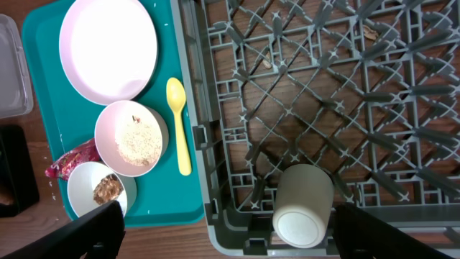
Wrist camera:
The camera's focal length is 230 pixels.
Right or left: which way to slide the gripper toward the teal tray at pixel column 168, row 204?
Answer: Left
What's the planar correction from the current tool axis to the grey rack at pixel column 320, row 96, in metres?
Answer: 0.127m right; 0.023m down
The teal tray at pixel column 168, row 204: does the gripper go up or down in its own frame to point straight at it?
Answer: Down
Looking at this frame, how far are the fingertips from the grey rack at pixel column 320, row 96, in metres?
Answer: 0.275m
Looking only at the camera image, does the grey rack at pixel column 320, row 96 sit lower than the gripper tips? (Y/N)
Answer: N
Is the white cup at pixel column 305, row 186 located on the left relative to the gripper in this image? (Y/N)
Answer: N
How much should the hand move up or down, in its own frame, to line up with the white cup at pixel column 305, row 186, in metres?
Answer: 0.105m down
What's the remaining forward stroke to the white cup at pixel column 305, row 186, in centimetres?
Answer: 15.0cm
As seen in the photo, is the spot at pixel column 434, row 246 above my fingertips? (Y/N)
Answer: N
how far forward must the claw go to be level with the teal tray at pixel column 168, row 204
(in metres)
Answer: 0.247m
